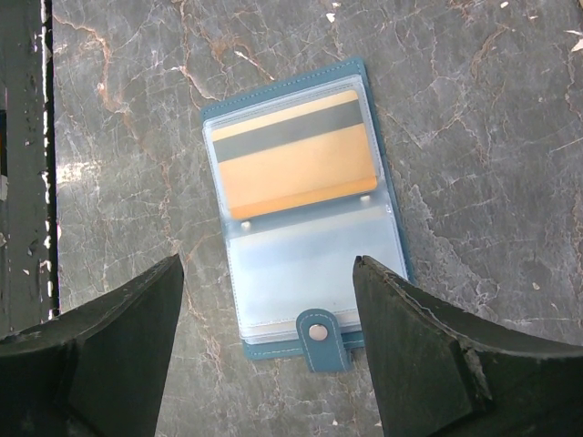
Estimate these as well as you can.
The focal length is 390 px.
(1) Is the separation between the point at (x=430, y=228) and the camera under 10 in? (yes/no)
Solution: Yes
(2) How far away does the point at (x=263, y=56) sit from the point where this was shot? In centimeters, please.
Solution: ~24.4 cm
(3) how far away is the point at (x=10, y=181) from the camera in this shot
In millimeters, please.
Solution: ~288 mm
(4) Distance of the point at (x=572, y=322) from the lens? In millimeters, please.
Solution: ~197 mm
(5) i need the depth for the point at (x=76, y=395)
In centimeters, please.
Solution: ~6.6 cm
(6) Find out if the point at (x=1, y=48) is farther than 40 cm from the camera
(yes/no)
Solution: No
